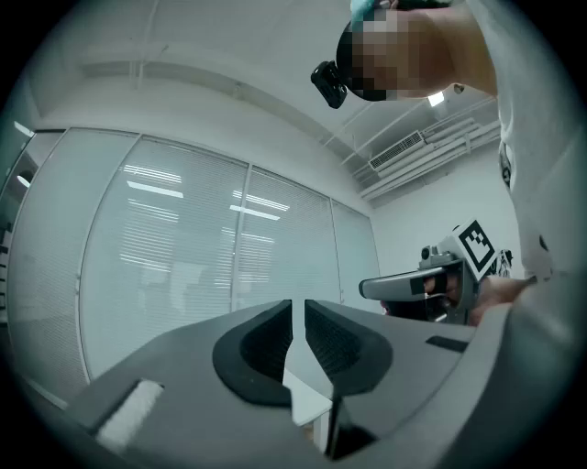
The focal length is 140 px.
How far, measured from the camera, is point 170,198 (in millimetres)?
768

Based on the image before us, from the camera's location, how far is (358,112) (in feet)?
4.627

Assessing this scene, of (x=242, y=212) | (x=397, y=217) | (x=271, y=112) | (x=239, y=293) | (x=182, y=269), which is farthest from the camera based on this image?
(x=397, y=217)

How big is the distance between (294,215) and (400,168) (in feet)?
5.669

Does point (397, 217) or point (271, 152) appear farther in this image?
point (397, 217)

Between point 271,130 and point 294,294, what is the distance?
6.282 ft

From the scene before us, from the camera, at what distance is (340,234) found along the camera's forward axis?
1.654m

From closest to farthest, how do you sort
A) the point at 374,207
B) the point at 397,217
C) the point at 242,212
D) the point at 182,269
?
1. the point at 182,269
2. the point at 242,212
3. the point at 397,217
4. the point at 374,207

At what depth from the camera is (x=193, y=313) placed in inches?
26.81

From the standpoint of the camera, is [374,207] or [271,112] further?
[374,207]

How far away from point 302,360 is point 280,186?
5.359ft

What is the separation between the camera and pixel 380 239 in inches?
83.25

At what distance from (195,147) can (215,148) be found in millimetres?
173

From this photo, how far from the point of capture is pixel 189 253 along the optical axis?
774 mm

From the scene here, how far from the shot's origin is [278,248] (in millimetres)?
1142

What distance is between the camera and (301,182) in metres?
1.492

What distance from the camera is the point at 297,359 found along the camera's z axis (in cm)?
91.9

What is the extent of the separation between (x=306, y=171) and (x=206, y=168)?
113.4 cm

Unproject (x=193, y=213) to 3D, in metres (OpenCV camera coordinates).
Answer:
(-0.707, -0.147, 0.851)

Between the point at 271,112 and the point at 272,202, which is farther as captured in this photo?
the point at 271,112

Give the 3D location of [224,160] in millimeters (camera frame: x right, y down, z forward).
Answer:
(-634, -675, 1095)

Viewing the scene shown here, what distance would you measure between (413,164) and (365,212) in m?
1.056

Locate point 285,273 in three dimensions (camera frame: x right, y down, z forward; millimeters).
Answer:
(-68, 320, 1110)
